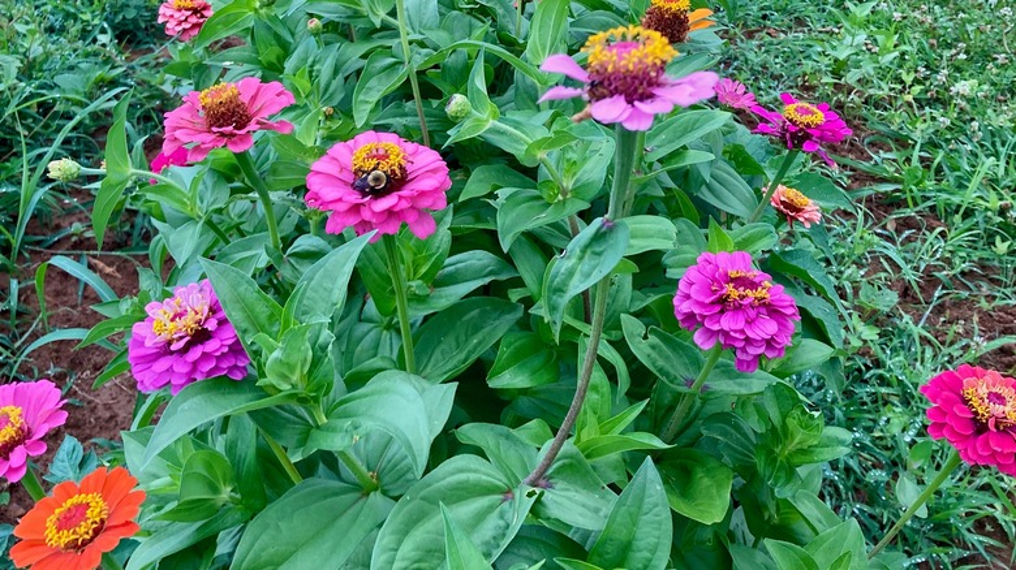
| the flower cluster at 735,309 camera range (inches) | 19 |
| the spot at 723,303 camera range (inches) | 19 |
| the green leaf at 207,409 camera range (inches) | 16 |
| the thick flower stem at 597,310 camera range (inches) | 17 |
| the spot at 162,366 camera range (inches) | 17 |
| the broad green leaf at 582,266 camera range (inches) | 16 |
